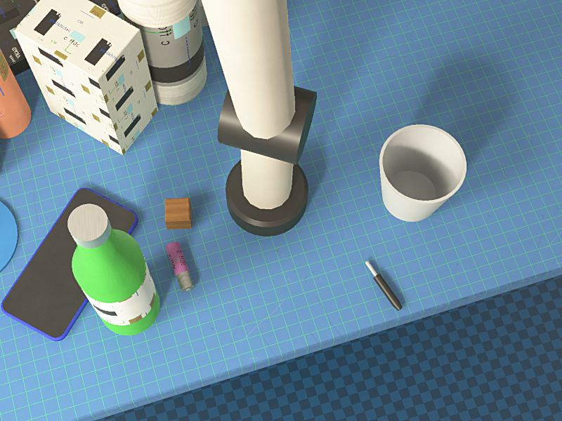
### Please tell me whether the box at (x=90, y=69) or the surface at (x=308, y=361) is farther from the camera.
The surface at (x=308, y=361).

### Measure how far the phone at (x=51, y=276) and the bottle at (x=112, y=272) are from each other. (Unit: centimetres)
Approx. 18.5 cm.

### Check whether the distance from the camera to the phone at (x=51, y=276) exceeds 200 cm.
No.

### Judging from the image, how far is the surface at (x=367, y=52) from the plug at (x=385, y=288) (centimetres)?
Approx. 27.7 cm.

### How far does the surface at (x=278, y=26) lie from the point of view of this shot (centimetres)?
Approx. 52.9 cm.

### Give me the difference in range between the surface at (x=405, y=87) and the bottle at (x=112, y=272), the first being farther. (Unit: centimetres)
Approx. 25.7 cm.

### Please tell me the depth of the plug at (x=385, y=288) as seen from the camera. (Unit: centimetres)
Approx. 89.4 cm.

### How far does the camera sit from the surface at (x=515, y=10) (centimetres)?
Approx. 103.0 cm.

